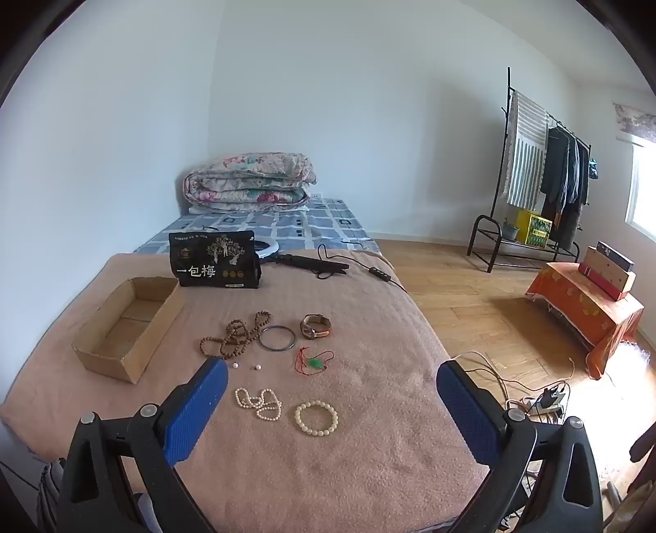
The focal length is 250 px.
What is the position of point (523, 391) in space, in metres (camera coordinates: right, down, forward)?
(0.745, 0.409, 0.695)

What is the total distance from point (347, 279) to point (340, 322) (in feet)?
0.638

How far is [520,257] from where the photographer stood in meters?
1.992

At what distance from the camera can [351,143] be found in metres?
1.626

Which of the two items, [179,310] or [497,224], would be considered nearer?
[179,310]

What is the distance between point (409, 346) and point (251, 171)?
1154mm

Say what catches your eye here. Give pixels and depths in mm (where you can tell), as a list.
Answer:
- dark bangle (277, 337)
- orange-draped table (590, 311)
- black printed bag (214, 265): 577 mm
- clothes rack (545, 176)
- small-pearl strand (259, 403)
- watch (315, 326): 496 mm

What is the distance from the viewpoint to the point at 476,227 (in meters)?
1.789

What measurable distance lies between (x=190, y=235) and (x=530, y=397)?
4.015 feet

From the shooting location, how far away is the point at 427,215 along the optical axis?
6.430 ft

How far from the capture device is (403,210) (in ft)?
6.309

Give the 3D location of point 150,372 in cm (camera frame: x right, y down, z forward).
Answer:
(-31.2, 15.2, 34.0)

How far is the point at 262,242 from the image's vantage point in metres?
0.856

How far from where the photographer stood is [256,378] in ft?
1.234

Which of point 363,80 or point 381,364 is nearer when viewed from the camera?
point 381,364

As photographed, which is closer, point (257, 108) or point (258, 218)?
point (258, 218)

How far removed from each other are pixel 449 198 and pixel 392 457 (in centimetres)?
210.1

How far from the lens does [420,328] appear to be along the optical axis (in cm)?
52.6
